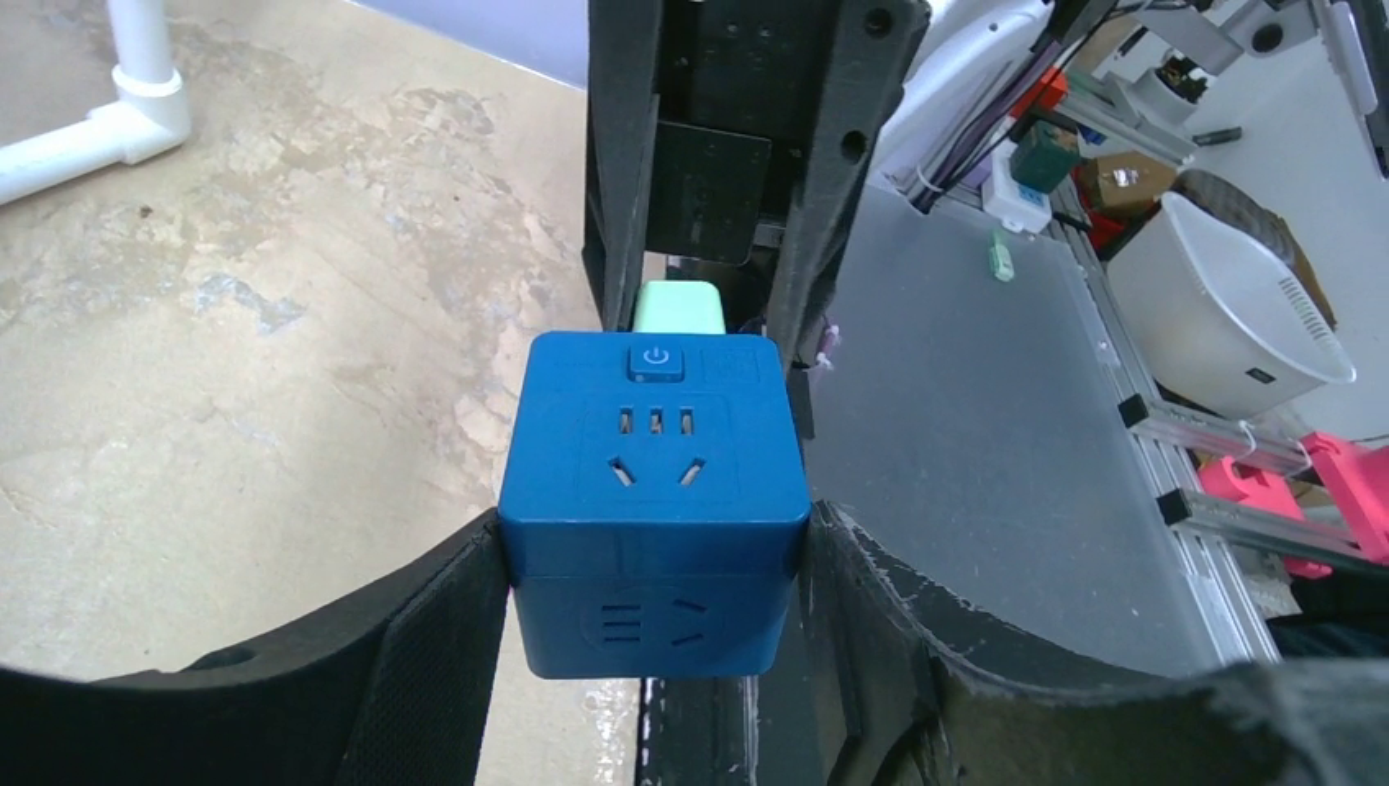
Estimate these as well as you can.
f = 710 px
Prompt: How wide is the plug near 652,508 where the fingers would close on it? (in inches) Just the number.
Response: 2.2

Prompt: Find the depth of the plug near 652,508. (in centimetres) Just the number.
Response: 13.0

